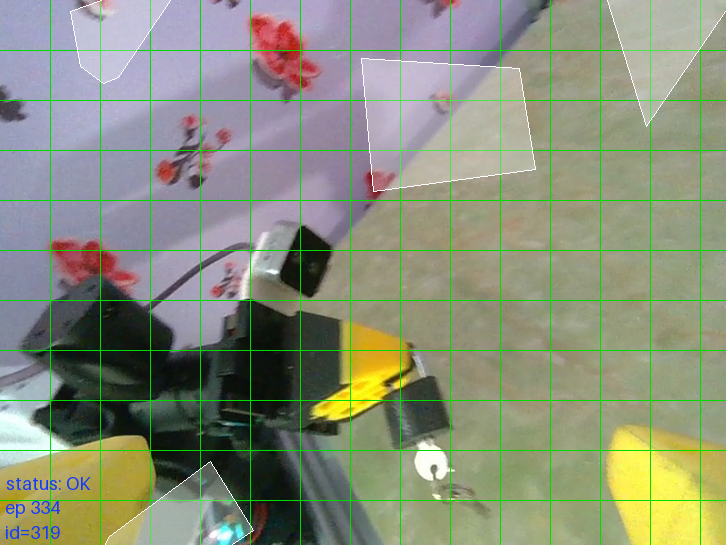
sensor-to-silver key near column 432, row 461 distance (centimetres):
21.9
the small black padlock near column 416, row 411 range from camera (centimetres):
22.9
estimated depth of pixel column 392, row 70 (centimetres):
71.4
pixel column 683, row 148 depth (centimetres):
37.1
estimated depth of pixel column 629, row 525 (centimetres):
8.5
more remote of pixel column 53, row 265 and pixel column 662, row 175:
pixel column 53, row 265
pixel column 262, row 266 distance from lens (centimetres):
29.0
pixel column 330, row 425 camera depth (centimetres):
29.5
